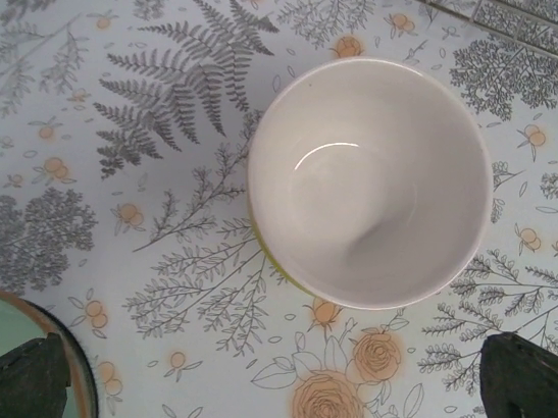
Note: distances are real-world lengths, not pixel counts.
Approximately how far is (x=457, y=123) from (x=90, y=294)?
22.3 centimetres

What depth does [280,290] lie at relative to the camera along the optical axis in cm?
26.4

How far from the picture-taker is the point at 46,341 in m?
0.087

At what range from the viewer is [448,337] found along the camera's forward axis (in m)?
0.260

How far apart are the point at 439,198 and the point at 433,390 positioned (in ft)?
0.368

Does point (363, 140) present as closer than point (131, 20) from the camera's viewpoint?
Yes

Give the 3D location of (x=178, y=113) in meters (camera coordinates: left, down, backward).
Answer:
(0.067, -0.063, -0.289)

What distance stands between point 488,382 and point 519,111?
0.254m

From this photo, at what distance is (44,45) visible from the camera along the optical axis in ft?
0.979

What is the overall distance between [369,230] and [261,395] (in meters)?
0.111

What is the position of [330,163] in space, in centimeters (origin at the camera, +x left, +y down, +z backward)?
(-2.9, -2.6, -25.5)

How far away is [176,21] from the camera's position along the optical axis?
1.002 feet

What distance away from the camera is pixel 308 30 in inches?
12.07

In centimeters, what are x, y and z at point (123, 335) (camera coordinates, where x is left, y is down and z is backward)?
(9.1, 7.4, -25.5)

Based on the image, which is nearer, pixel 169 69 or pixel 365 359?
pixel 365 359

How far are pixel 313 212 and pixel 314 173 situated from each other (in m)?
0.023

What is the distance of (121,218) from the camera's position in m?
0.271

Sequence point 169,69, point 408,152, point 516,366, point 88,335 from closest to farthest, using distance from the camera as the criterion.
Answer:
point 516,366
point 408,152
point 88,335
point 169,69

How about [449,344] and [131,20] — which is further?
[131,20]

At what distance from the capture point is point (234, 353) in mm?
255

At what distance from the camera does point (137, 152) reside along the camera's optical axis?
282 millimetres

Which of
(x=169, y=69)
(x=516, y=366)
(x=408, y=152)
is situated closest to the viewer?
(x=516, y=366)

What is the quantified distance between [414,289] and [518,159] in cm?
14.3
